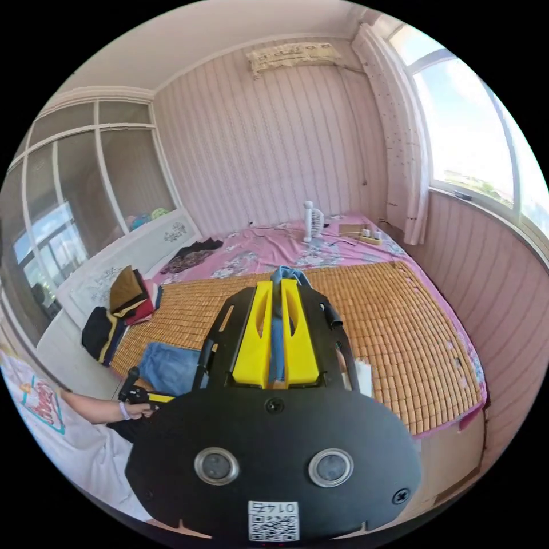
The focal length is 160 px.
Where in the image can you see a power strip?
[370, 236]

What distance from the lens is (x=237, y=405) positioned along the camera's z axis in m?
0.044

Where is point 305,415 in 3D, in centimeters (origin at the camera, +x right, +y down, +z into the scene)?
(1.0, 4.4, 4.1)

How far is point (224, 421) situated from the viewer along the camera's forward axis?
39mm

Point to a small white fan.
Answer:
[313, 220]

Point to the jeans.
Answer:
[168, 366]

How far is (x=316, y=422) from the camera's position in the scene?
3.8cm

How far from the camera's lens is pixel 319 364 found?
0.062m

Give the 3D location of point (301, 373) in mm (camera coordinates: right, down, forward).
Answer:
(11, 38, 60)

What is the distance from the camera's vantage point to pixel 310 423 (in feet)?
0.126

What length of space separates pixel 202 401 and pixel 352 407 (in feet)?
0.171

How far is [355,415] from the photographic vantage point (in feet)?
0.127

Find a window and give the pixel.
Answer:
(474, 131)

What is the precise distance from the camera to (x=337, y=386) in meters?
0.053

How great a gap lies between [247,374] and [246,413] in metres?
0.019

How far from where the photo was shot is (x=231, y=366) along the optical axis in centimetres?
6.2

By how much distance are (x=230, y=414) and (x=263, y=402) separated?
1.2 centimetres
